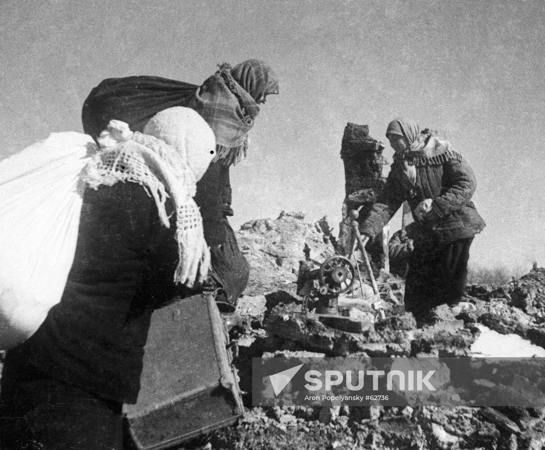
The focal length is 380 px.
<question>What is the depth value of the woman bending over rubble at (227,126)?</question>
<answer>The camera is 169.4 centimeters from the woman bending over rubble at (227,126).</answer>
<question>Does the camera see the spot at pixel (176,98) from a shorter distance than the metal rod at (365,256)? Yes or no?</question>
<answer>Yes</answer>
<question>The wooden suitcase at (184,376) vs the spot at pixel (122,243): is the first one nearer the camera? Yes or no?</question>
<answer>No</answer>
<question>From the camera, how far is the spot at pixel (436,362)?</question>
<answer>168.5 centimeters from the camera.</answer>
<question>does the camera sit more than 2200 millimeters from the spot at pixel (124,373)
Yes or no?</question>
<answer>No</answer>
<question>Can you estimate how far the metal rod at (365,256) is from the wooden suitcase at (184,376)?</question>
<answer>It comes to 137.1 centimeters.</answer>
